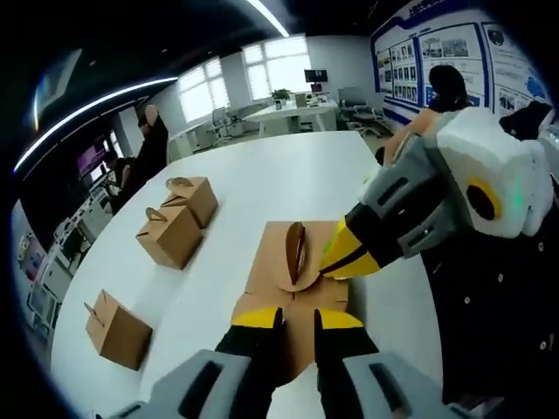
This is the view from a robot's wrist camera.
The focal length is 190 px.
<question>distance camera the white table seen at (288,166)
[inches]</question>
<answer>The depth of the white table seen at (288,166) is 21.6 inches.</answer>
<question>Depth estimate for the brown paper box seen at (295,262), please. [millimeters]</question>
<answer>The z-distance from the camera to the brown paper box seen at (295,262) is 170 millimeters.</answer>
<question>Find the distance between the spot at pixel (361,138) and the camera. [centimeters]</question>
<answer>The distance from the camera to the spot at pixel (361,138) is 68.1 centimeters.</answer>
